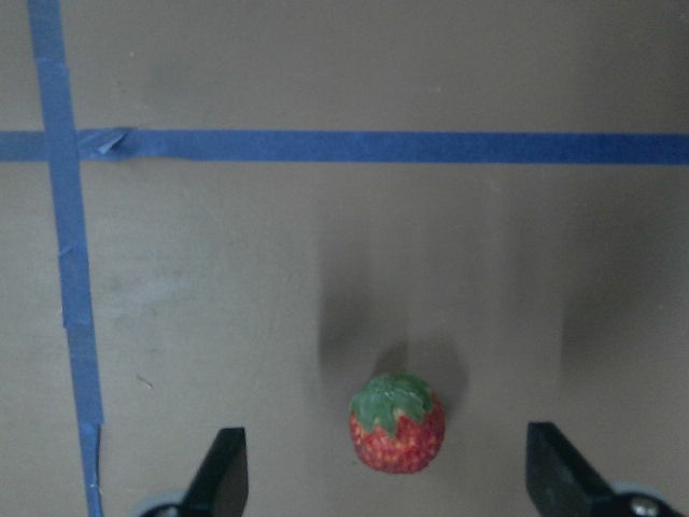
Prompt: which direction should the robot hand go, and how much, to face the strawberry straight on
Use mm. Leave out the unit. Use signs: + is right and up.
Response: 3, 10

